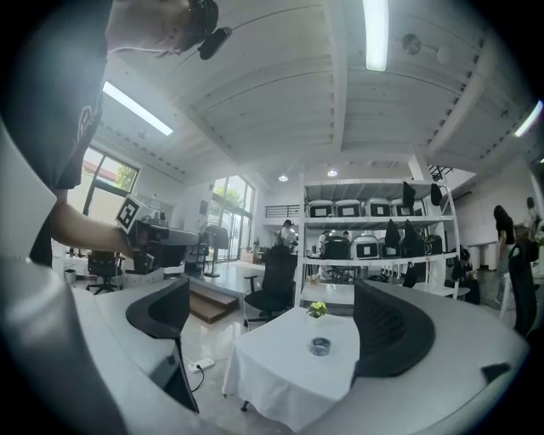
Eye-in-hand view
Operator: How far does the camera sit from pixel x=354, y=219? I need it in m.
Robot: Looking through the camera, pixel x=354, y=219 is about 1.2 metres away.
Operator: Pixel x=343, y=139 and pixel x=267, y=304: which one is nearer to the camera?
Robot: When pixel x=343, y=139 and pixel x=267, y=304 are compared by distance to the camera, the closer is pixel x=267, y=304.
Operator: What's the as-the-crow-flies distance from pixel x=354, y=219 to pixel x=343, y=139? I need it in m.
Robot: Pixel x=354, y=219 and pixel x=343, y=139 sit about 1.5 metres from each other.
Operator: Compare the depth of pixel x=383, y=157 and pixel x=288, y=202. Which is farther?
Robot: Of pixel x=383, y=157 and pixel x=288, y=202, the one sitting further away is pixel x=288, y=202.
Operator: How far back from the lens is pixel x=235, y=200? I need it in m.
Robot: From the viewpoint of this photo, pixel x=235, y=200 is 5.6 metres away.
